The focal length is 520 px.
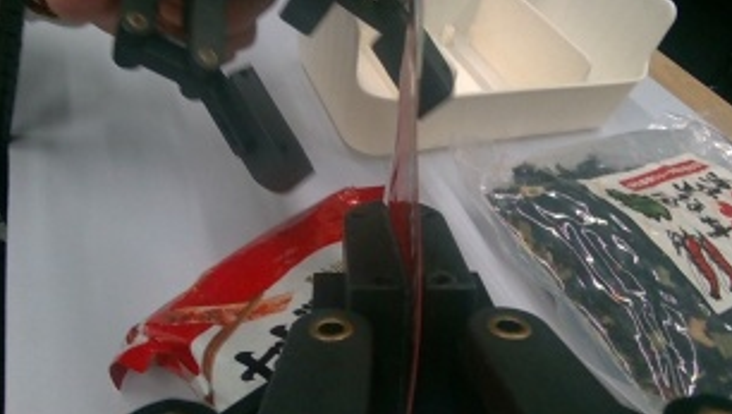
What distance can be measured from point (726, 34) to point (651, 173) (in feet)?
4.936

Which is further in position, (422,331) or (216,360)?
(216,360)

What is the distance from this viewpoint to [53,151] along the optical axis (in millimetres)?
284

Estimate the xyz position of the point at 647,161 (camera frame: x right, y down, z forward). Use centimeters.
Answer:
(18.5, -3.0, 34.8)

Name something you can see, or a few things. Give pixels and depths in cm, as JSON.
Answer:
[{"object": "packet", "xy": [235, 307], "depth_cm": 22.0}]

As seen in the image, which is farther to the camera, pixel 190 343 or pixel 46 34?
pixel 46 34

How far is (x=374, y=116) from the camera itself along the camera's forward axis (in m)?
0.299

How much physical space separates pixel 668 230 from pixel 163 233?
0.268 m

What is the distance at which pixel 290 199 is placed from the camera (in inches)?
11.55

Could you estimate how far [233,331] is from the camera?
0.707 feet

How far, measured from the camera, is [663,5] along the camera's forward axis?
35.9 cm

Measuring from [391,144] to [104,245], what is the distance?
0.559ft

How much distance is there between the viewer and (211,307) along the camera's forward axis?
21.9 centimetres

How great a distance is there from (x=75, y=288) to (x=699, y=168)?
37.7 cm

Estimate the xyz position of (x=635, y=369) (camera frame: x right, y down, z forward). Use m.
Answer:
(0.121, 0.074, 0.239)

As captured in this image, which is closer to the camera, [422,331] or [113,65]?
[422,331]

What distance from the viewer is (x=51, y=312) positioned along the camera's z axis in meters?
0.223

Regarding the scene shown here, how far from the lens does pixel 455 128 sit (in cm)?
32.7
